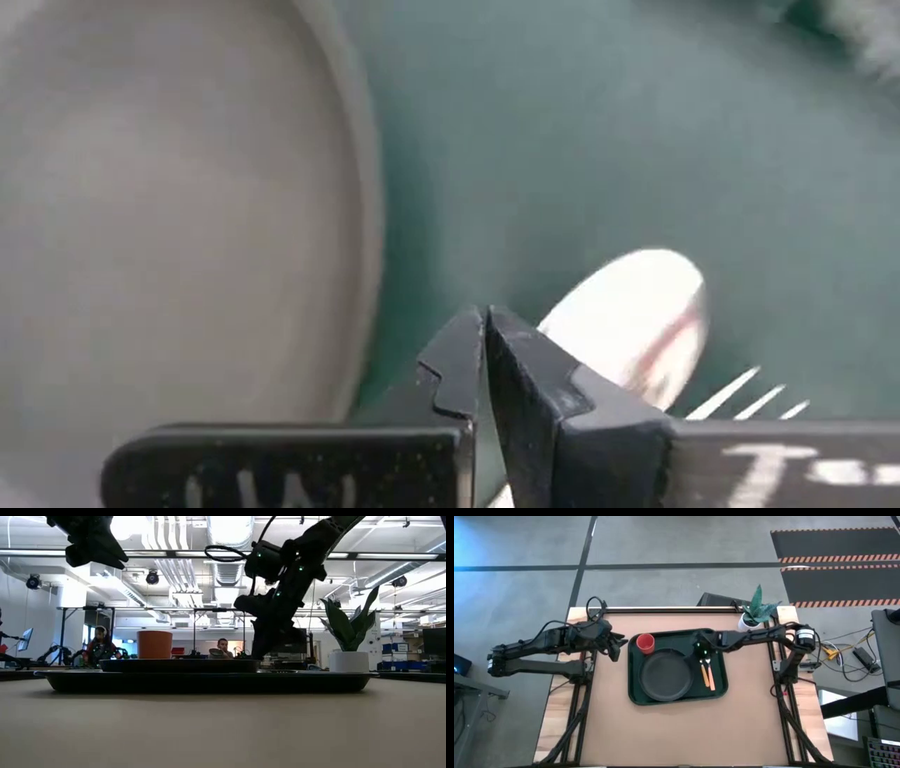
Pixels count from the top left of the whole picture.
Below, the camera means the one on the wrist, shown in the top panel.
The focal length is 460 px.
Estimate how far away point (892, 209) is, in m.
0.134
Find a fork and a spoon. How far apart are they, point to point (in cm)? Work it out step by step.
Fork: pixel (726, 396), depth ~ 13.9 cm
Spoon: pixel (634, 318), depth ~ 13.4 cm
Gap across the image ~ 4.0 cm
Depth gap = 13.9 - 13.4 = 0.5 cm
Total distance = sqrt(gap across the image**2 + depth gap**2) = sqrt(4.0**2 + 0.5**2) = 4.0 cm
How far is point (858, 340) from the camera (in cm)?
13.4
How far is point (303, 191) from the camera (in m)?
0.176
